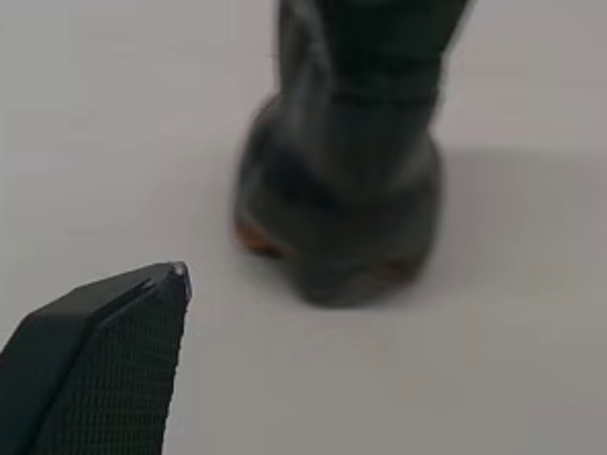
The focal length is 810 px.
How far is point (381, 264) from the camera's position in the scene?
0.222 m

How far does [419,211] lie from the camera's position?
0.220 m

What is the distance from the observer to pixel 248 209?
8.82 inches

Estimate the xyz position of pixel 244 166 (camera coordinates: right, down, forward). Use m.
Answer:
(-0.016, -0.017, 0.229)

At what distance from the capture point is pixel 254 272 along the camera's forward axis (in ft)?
0.749

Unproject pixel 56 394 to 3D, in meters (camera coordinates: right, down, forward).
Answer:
(-0.020, 0.014, 0.069)

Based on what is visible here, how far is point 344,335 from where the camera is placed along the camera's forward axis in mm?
210

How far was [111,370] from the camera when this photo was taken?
8.0cm

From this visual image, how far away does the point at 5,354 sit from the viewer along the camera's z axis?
76 mm

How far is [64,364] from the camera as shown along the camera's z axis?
0.072 metres

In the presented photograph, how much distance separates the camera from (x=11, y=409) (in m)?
0.068

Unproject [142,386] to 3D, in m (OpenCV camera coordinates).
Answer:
(-0.017, 0.017, 0.088)
